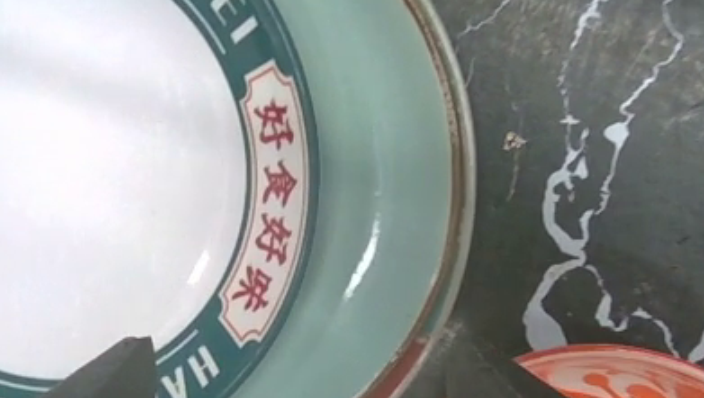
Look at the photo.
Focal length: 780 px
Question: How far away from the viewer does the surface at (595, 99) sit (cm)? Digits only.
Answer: 25.5

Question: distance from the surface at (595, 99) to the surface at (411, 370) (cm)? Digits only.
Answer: 10.4

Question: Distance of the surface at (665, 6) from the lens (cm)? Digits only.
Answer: 24.9

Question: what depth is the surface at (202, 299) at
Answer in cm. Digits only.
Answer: 24.8

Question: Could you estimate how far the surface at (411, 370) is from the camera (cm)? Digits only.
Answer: 24.0

